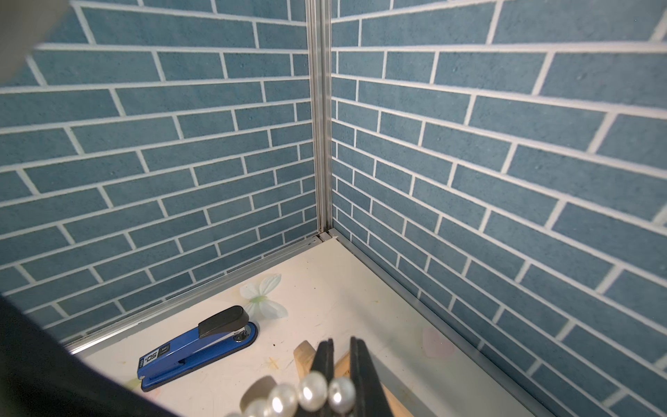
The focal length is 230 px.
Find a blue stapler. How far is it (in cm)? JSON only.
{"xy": [225, 333], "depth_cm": 35.4}
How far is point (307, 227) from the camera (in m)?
0.655
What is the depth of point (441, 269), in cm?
40.8
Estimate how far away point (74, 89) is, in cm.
30.4
